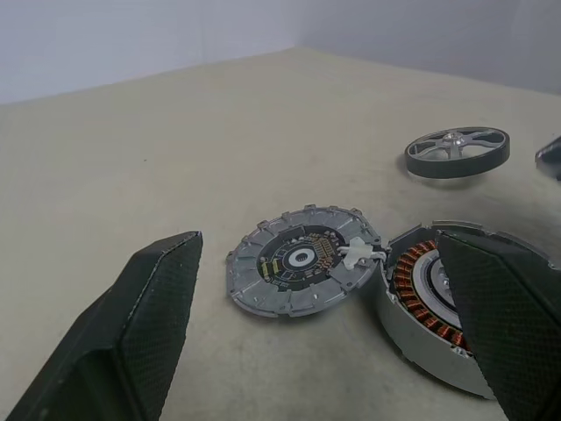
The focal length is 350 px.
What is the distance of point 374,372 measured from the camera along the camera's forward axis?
5.84 inches

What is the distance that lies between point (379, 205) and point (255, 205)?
0.299ft

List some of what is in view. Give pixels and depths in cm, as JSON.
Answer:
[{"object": "spoked rotor", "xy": [456, 151], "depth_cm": 26.8}]

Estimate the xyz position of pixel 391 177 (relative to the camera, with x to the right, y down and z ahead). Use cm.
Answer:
(9.4, -3.0, 29.2)

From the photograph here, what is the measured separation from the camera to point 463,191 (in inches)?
10.48

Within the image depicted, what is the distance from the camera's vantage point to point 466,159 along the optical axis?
0.823 feet

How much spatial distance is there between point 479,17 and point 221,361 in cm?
105.3

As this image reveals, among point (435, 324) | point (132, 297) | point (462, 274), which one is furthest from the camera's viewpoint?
point (435, 324)

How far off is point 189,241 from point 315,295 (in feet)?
0.284

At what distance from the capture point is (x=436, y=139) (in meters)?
0.288

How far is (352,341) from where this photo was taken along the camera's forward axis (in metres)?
0.162

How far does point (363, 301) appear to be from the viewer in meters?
0.177

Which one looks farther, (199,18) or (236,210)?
(199,18)

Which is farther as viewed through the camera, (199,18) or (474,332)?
(199,18)

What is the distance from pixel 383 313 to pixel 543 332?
0.100m

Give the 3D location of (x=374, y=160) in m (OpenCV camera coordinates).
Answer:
(0.088, -0.050, 0.322)

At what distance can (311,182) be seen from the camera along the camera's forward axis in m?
0.287

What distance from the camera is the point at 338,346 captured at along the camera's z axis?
0.525ft
